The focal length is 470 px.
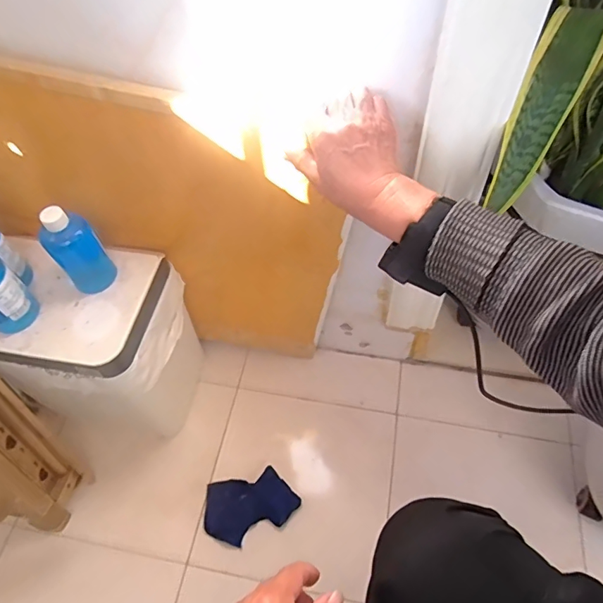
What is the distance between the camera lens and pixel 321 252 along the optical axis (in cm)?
68.5

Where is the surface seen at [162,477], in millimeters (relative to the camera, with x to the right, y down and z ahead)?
(-242, 307, 817)

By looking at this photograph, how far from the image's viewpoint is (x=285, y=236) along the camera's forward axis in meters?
0.66

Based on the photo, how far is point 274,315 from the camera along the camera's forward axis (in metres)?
0.83

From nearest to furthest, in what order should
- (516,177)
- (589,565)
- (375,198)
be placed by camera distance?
(375,198)
(516,177)
(589,565)

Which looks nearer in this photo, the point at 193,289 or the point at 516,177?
the point at 516,177

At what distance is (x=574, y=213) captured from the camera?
0.57 metres

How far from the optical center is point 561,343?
36.1 cm

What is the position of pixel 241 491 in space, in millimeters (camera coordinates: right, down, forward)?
(-97, 310, 768)

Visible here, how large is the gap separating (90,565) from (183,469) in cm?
19.2

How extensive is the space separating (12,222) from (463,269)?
24.90 inches

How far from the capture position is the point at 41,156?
580 millimetres

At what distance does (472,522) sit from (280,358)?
1.787 ft

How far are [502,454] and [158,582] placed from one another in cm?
59.8

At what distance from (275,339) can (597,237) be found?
1.735 ft

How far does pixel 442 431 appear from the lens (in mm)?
833

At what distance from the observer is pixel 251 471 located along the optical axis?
2.641 feet

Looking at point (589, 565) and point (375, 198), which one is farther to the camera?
point (589, 565)

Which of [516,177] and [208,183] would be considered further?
[208,183]

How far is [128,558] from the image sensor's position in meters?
0.74

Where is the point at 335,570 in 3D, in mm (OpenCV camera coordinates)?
(53, 419, 730)

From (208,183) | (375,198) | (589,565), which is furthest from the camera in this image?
(589,565)

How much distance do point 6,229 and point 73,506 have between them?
45.5 centimetres
